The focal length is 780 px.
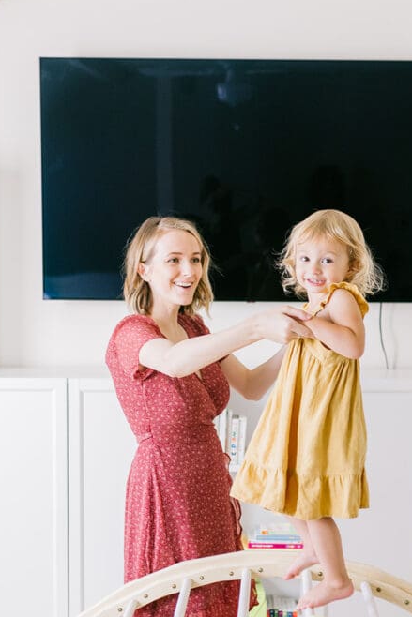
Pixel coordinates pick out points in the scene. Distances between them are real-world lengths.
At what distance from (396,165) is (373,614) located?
1.71m

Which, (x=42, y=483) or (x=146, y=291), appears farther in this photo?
(x=42, y=483)

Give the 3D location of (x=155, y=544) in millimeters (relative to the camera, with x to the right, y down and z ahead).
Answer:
(-130, 610, 2064)

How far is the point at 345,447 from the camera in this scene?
159cm

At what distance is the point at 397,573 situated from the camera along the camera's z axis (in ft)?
9.40

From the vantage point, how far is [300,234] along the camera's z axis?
5.34 feet

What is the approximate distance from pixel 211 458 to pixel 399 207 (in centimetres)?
137

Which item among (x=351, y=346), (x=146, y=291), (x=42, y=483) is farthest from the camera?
(x=42, y=483)

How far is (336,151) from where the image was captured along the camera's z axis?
9.60ft

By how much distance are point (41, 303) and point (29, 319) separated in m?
0.08

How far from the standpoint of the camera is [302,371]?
1656 mm

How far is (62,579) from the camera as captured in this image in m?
2.89

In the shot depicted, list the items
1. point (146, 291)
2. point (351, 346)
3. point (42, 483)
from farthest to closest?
1. point (42, 483)
2. point (146, 291)
3. point (351, 346)

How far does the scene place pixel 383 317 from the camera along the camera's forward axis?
309 cm

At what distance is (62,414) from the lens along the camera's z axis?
9.34 ft

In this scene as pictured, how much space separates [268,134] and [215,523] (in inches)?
58.9

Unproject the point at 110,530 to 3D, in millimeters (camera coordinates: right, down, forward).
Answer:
(-344, 799, 2876)

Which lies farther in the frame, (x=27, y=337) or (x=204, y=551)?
(x=27, y=337)

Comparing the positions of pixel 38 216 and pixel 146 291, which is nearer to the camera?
pixel 146 291

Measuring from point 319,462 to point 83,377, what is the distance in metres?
1.41

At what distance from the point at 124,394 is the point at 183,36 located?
1621mm

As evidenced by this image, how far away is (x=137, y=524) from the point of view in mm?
2085

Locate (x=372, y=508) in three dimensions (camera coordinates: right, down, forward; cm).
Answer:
(60, 72, 284)
